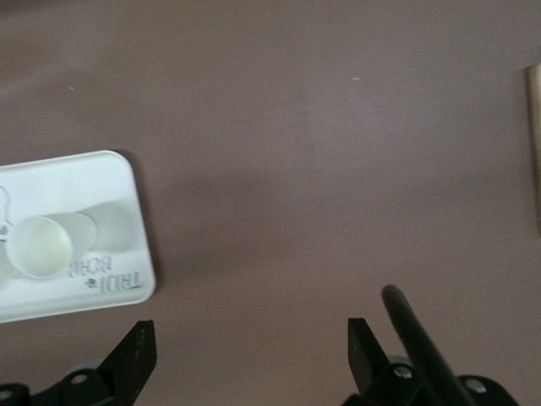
What's the left/right, up/down, in/out move that gets the jaws onto the tray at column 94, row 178 (cm)?

left 23.4cm, up 6.2cm, forward 30.0cm

What forward distance along the tool axis separates the fingertips from the cup (cm)?

25.3cm

The cup is on the left or the right of the end effector?

left

